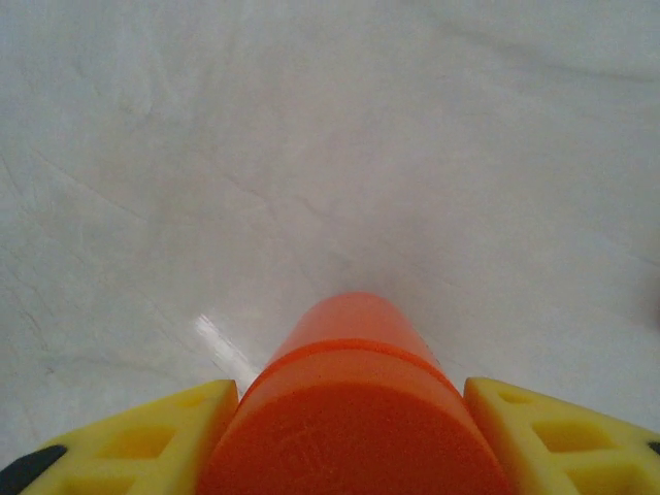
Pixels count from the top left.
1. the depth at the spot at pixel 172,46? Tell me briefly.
Roughly 0.214 m from the viewpoint.
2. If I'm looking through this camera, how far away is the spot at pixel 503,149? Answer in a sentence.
That's 0.184 m.
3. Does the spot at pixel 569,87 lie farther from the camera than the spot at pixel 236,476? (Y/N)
Y
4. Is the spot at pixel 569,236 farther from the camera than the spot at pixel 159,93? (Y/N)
N
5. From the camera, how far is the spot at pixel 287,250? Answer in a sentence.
The depth is 0.206 m.
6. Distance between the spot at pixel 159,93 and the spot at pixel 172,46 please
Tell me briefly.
Close to 0.025 m.
